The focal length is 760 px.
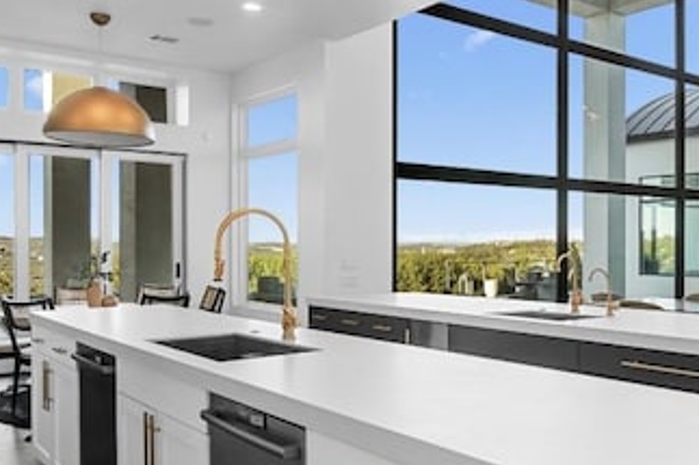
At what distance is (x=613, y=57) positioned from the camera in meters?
8.84

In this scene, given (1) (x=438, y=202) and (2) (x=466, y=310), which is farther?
(1) (x=438, y=202)

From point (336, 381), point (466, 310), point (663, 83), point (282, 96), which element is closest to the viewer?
point (336, 381)

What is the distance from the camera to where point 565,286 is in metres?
8.28

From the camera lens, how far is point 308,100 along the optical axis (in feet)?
23.0

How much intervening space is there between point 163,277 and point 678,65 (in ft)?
22.8

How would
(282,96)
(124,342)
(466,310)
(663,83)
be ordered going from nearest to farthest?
(124,342) → (466,310) → (282,96) → (663,83)

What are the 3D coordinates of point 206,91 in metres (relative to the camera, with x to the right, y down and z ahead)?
(-1.52, -1.51, 8.29)

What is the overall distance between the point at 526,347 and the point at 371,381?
1817 millimetres

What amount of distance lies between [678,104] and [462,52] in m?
3.79

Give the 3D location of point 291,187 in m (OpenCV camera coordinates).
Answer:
(-0.56, -0.44, 7.48)

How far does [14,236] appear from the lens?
7.28 m

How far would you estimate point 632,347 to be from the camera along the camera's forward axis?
3206mm

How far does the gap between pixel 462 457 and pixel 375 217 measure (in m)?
5.69

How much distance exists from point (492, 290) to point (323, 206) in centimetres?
167

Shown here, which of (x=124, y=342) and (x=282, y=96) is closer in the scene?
(x=124, y=342)

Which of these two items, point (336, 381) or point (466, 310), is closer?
point (336, 381)

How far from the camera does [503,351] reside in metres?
3.88

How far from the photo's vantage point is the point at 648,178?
9321 mm

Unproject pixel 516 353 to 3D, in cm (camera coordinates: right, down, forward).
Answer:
(85, 62, 379)

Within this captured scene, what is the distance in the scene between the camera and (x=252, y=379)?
2123 millimetres

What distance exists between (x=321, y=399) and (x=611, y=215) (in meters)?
7.76

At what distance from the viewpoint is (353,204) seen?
22.6 feet
